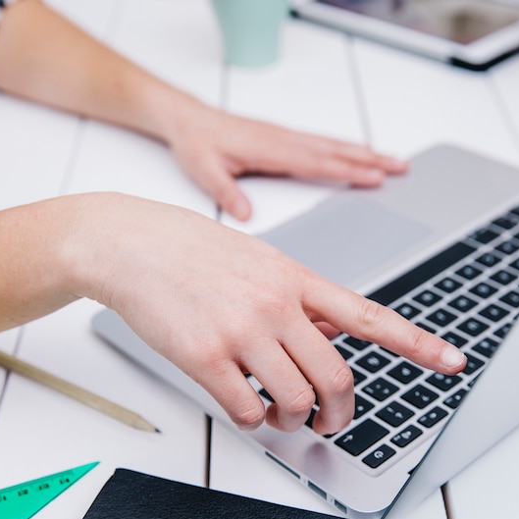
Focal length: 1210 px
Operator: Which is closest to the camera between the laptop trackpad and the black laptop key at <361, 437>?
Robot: the black laptop key
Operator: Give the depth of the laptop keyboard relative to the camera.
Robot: 630 mm
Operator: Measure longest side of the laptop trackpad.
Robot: 100 mm
